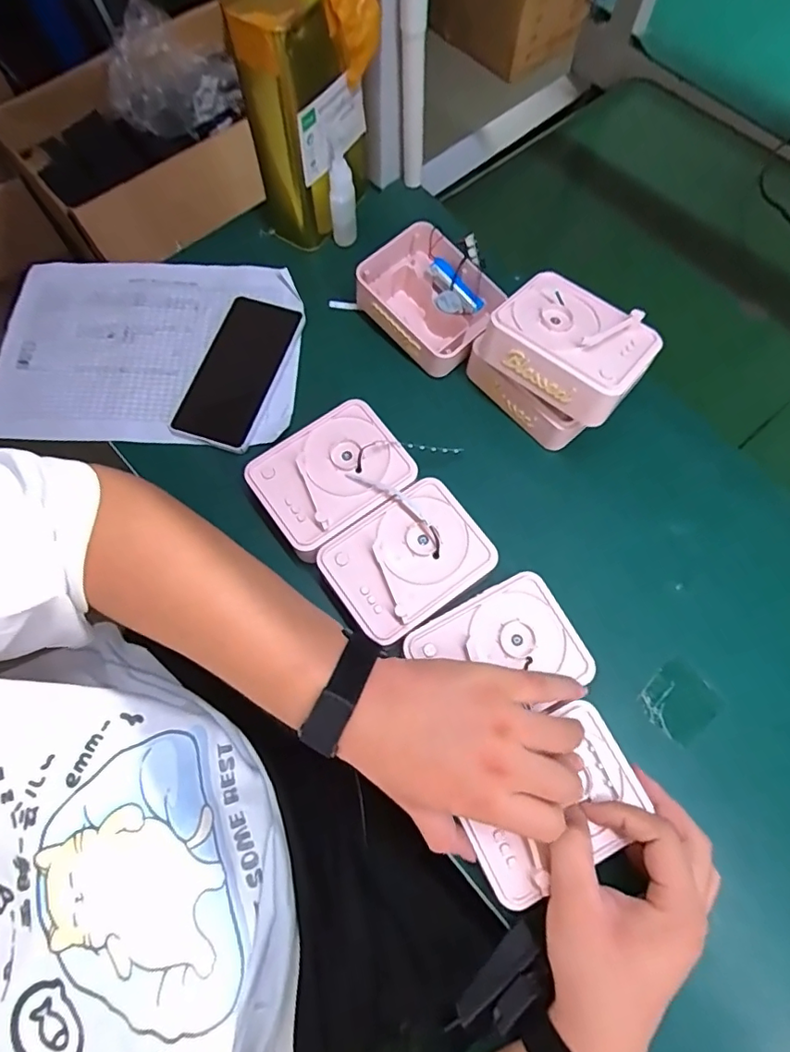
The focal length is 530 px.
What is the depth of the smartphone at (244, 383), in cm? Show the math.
Edge pixels: (268, 303), (203, 441)
Actual size parallel to the image plane ~ 14.9 cm
Apparent size = sqrt((268 - 203)**2 + (441 - 303)**2) = 153 px
Depth = focal length * actual size / apparent size = 530 * 14.9 / 153 = 51.6 cm
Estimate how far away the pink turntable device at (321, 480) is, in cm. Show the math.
Edge pixels: (272, 520), (387, 427)
Actual size parallel to the image plane ~ 12.9 cm
Apparent size = sqrt((387 - 272)**2 + (520 - 427)**2) = 148 px
Depth = focal length * actual size / apparent size = 530 * 12.9 / 148 = 46.2 cm
